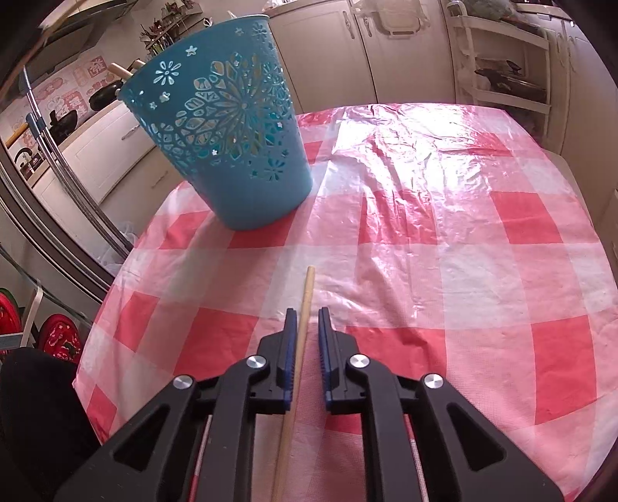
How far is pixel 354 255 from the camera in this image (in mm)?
151

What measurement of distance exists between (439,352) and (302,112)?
1.203m

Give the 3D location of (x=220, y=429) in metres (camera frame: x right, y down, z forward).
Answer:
(-0.023, 0.045, 0.047)

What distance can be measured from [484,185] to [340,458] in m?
0.213

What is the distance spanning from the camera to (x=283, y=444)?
3.53 inches

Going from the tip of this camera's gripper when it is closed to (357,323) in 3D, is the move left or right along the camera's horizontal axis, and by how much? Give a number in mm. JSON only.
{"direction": "right", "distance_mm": 25}

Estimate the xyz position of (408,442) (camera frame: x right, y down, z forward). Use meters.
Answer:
(0.025, 0.047, 0.042)

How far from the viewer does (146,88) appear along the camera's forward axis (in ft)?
0.282

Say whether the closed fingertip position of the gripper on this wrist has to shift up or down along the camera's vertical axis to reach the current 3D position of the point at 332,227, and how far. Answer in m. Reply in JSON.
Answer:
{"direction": "up", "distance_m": 0.059}

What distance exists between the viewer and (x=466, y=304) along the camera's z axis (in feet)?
0.350

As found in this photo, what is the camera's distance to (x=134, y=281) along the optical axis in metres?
0.211

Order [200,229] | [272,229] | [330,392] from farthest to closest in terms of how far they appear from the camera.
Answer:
[200,229]
[272,229]
[330,392]

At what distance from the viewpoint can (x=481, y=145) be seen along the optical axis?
0.595ft

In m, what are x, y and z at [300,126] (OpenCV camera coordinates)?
(-0.013, -0.196, 0.315)

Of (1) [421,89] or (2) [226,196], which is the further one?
(1) [421,89]

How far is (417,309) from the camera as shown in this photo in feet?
0.378

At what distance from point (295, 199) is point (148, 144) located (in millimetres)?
1238

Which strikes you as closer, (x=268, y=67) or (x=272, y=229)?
(x=268, y=67)

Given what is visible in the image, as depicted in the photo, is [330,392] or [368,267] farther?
[368,267]

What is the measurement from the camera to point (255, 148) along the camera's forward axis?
0.144 meters

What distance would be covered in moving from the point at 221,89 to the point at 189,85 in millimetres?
20

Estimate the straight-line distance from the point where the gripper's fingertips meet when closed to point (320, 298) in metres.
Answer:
0.017

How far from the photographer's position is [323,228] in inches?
6.86

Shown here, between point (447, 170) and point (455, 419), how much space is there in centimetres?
19.4

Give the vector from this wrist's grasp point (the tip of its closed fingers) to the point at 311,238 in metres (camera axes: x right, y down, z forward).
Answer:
(0.001, -0.051, 0.042)

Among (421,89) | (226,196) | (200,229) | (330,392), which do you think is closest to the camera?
(330,392)
